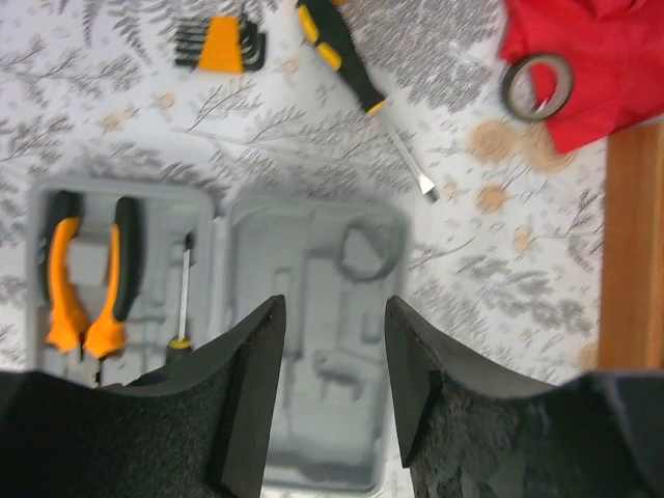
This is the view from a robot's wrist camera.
To push the black-and-yellow screwdriver at (324, 25) away from the pliers at (70, 332), which side of the black-and-yellow screwdriver at (324, 25) does my hand go on, left or right, from the camera's view?
Answer:
left
If a spotlight sweeping sideways lit the pliers at (70, 332) first and then the black-and-yellow screwdriver at (324, 25), which way was it moving, left or right?
Answer:
right
In standard image coordinates, where y grows downward, which of the pliers at (70, 332) or the black-and-yellow screwdriver at (324, 25) has the smaller y value?
Answer:
the black-and-yellow screwdriver
If y increases upward from the bottom of the image, is the y of the black-and-yellow screwdriver at (324, 25) minus the y of the pliers at (70, 332) positive or negative?
Answer:
positive
